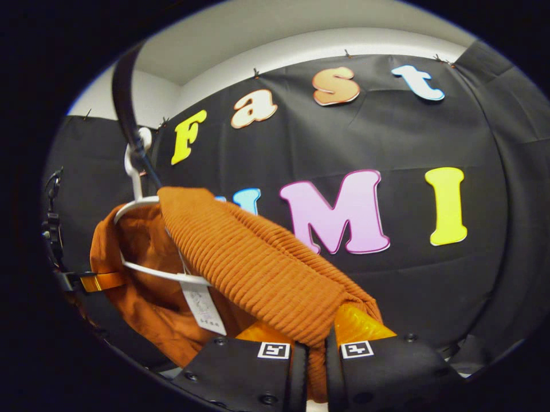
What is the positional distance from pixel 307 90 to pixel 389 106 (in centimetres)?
36.1

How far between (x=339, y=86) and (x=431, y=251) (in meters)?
0.822

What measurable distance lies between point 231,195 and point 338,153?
0.464 m

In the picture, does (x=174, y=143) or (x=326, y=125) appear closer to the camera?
(x=326, y=125)

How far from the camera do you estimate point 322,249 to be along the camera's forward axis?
0.595 m

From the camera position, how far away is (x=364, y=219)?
527mm

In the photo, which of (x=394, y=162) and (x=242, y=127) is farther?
(x=242, y=127)

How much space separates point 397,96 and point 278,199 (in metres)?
0.682

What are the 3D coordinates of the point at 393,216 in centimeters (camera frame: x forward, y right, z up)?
(48.4, 36.7, -3.7)

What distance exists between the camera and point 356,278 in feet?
1.740

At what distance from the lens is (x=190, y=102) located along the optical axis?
3.346ft

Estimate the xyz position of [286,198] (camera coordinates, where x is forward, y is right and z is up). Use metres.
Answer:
(0.654, 0.042, 0.029)

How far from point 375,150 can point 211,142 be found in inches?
28.94

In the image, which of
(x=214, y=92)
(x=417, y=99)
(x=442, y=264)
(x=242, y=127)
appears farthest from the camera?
(x=214, y=92)

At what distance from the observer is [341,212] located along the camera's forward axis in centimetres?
56.5

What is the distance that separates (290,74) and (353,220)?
2.768 feet

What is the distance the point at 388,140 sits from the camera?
1.656 feet

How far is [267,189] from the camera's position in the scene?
27.14 inches

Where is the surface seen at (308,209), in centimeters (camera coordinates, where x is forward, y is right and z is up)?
(61.7, 11.4, -1.2)

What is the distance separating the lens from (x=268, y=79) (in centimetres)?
74.7

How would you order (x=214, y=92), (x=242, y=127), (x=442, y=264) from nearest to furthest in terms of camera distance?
1. (x=442, y=264)
2. (x=242, y=127)
3. (x=214, y=92)

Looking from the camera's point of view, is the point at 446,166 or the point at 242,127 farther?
the point at 242,127

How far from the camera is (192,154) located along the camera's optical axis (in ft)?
2.841
